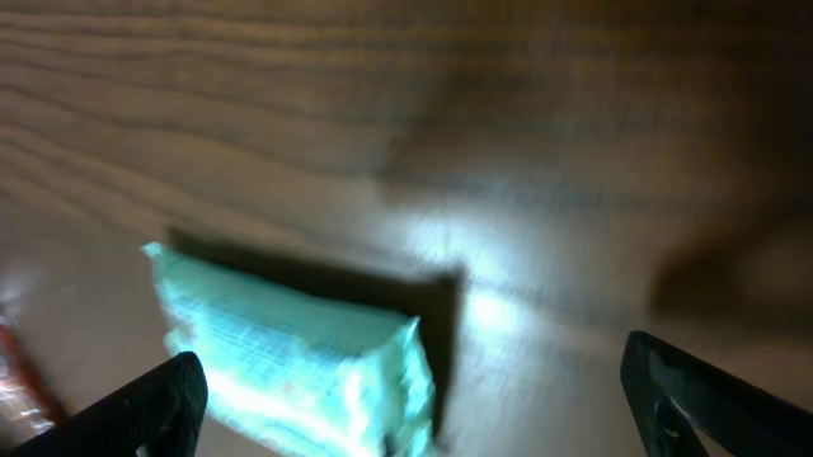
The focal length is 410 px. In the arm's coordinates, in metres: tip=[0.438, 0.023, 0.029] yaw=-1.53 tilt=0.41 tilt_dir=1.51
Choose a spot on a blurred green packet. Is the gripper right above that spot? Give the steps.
Blurred green packet: at (299, 362)
Going straight down, the gripper lands at: (456, 289)
Gap right in the picture ≈ -0.040 m
Gap up in the picture ≈ -0.019 m
Picture right, in the arm's axes = (cos(yaw), sin(yaw)) = (cos(-1.53), sin(-1.53)) = (0.041, -0.999)
Picture up, in the arm's axes = (-sin(yaw), cos(yaw)) = (0.999, 0.041)
Move = gap right × picture right + gap up × picture up = -0.040 × (0.041, -0.999) + (-0.019) × (0.999, 0.041) = (-0.021, 0.039) m
Goal = tip + move = (0.438, 0.023) + (-0.021, 0.039) = (0.417, 0.062) m
Length of the move = √((-0.021)² + 0.039²) = 0.044 m
Lined up (within 0.02 m)? 0.044 ≥ 0.02, so no
